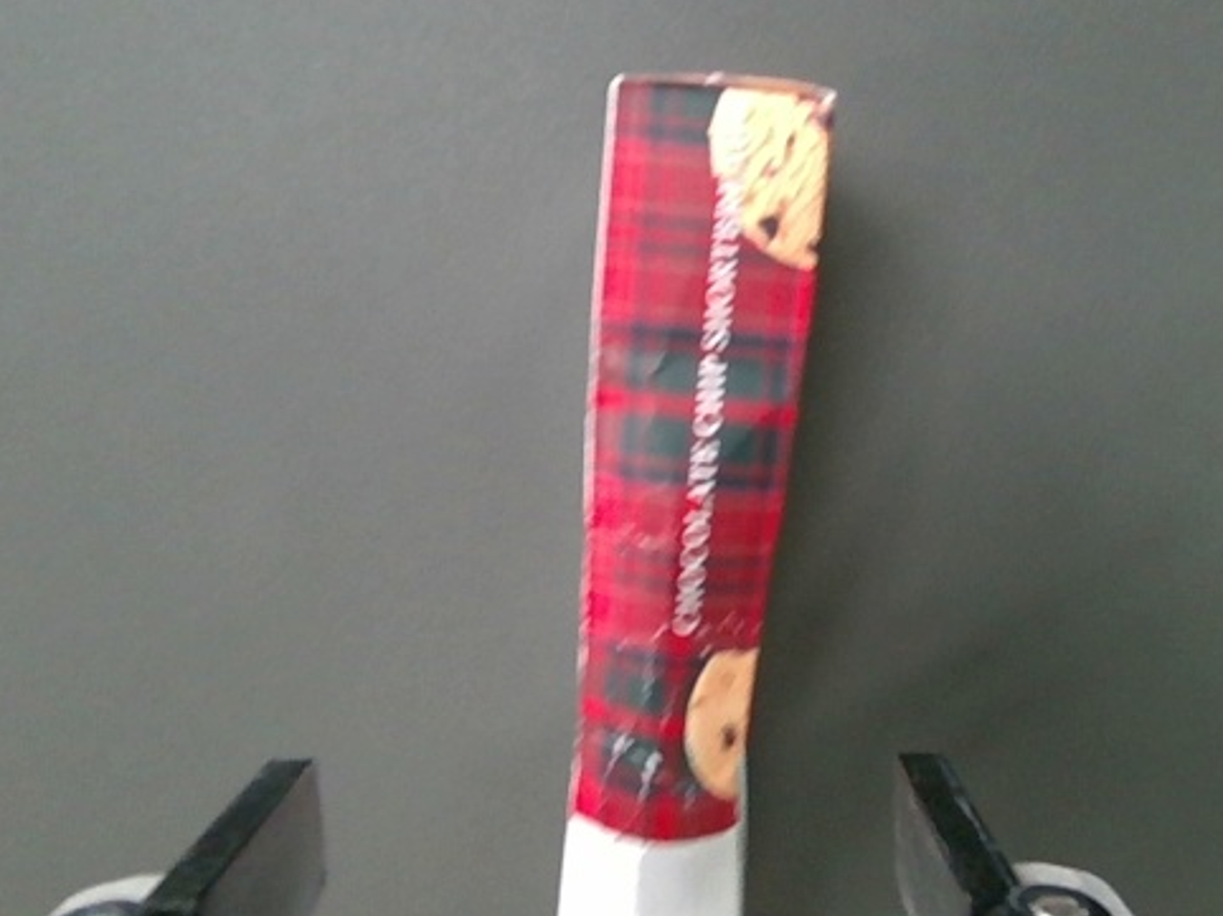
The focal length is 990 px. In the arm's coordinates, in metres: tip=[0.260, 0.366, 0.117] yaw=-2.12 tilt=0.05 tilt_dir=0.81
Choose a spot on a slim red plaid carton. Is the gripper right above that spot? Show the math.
Slim red plaid carton: pixel (691, 508)
Going straight down, the gripper lands at: (620, 675)
Error right in the picture ~ 0.015 m
Error up in the picture ~ 0.035 m
Picture right, in the arm's axes = (cos(yaw), sin(yaw)) = (cos(-2.12), sin(-2.12)) = (-0.522, -0.853)
Picture up, in the arm's axes = (-sin(yaw), cos(yaw)) = (0.853, -0.522)
Move = error right * picture right + error up * picture up = 0.015 * (-0.522, -0.853) + 0.035 * (0.853, -0.522) = (0.022, -0.031) m
Target = tip + move = (0.260, 0.366) + (0.022, -0.031) = (0.282, 0.335) m
Length of the move = sqrt(0.022**2 + (-0.031)**2) = 0.038 m
Lined up (within 0.02 m)? 0.038 >= 0.02, so no
